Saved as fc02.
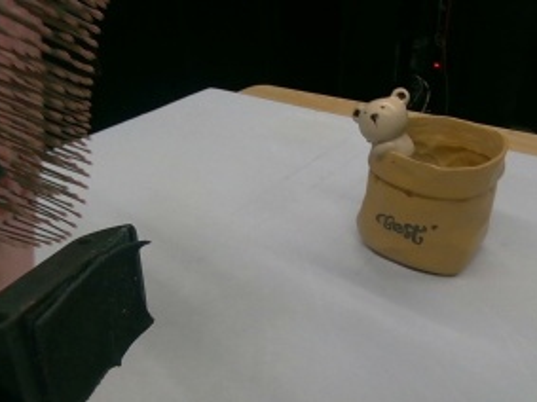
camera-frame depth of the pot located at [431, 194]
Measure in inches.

8.9

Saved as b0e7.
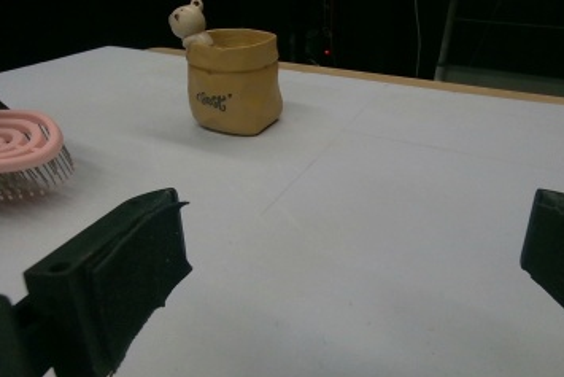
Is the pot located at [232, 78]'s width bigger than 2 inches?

Yes

